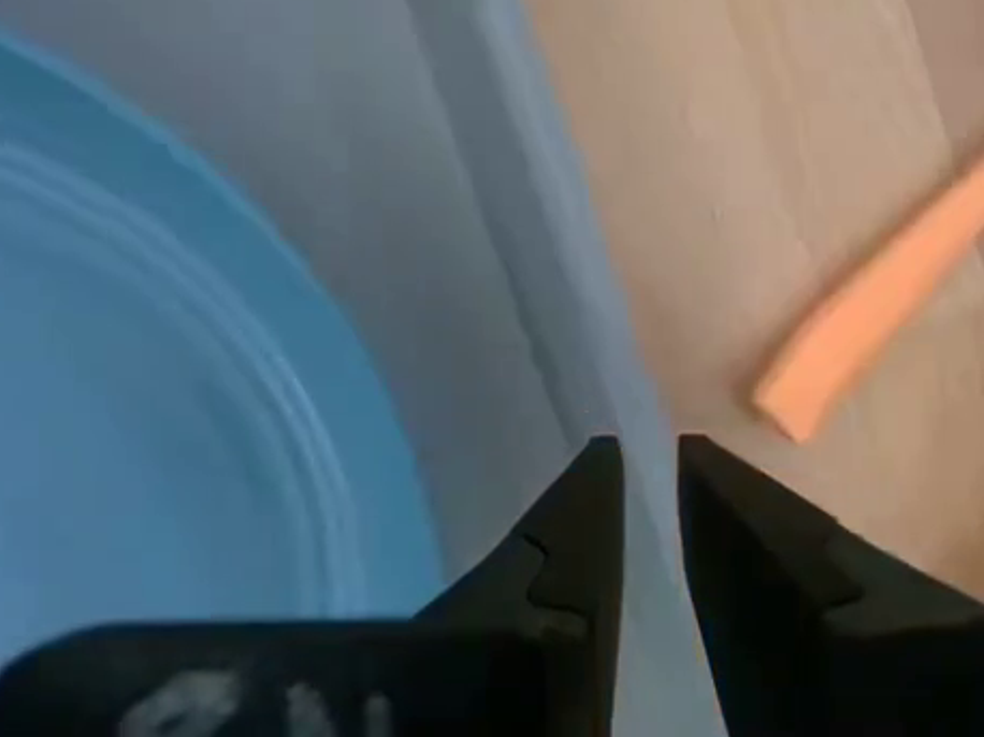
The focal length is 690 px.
From the fingertips, how far forward (along the gripper axis) is the plate at (x=95, y=396)? -> 5.1 centimeters
From the fingertips, how far forward (along the gripper axis) is the fork at (x=912, y=246)? -> 9.0 centimeters
In the image, to point at the fork at (x=912, y=246), up or down for the end effector? -> up
